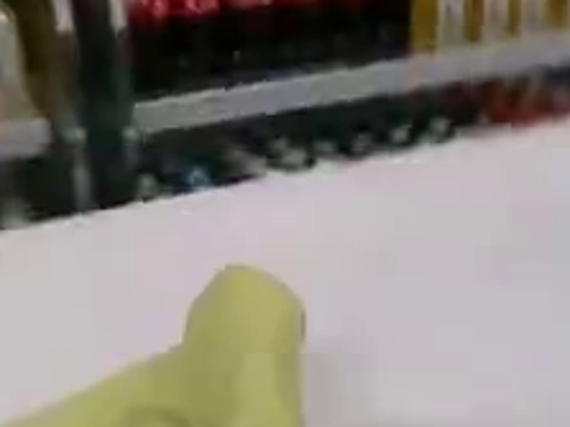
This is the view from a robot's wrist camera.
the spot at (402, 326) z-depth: 15.8 inches.
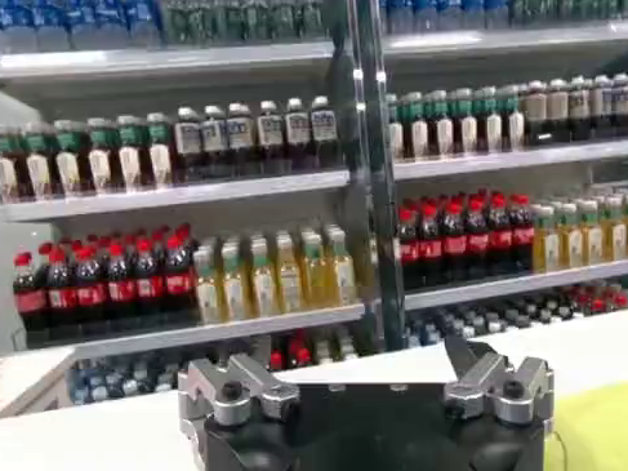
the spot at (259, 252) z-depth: 44.7 inches.
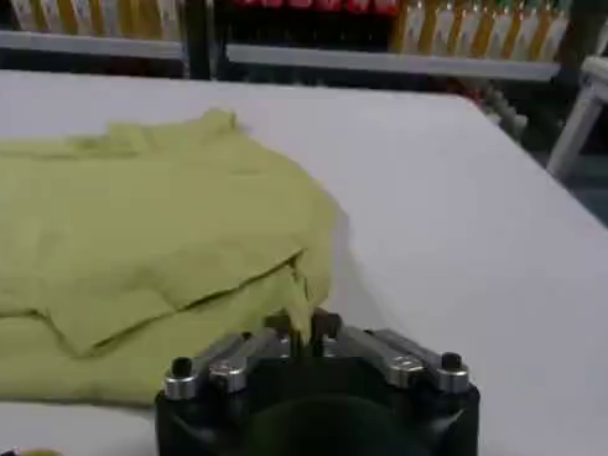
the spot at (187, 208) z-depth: 13.9 inches.
